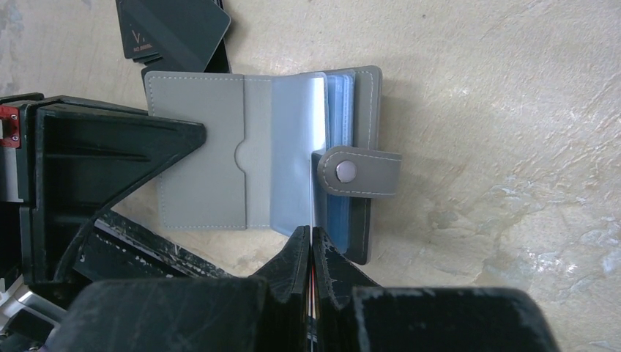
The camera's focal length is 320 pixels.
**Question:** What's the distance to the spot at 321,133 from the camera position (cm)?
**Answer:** 15 cm.

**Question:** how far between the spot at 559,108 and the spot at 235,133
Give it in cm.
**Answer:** 18 cm.

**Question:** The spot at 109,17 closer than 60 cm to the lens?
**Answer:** Yes.

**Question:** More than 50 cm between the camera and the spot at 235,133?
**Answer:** No.

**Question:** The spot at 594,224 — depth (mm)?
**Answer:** 154 mm.

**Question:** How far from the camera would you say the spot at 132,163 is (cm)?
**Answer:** 19 cm.

